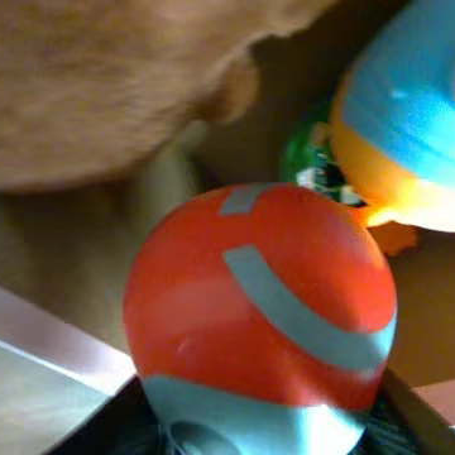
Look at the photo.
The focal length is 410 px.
Q1. Tell me if the red ball would slide into a 3 centimeters opening without touching the sides. (Y/N)
A1. N

Q2. Estimate the camera's range to the brown plush toy. No need to be exact.
A2. Roughly 7 centimeters from the viewpoint.

